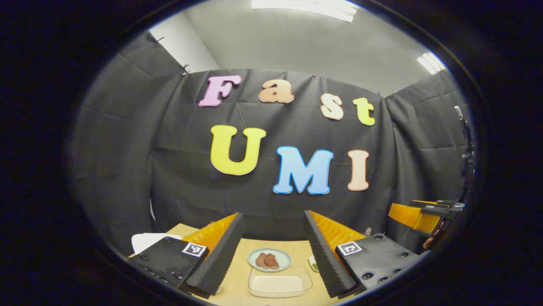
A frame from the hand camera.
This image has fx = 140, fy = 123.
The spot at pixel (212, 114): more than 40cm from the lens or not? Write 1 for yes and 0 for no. 1
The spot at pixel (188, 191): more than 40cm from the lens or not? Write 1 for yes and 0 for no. 1
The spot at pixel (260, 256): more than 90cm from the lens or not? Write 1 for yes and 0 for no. 0
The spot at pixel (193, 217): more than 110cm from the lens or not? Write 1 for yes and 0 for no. 0
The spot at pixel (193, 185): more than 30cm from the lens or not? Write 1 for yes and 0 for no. 1
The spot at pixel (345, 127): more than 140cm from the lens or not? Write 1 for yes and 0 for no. 0
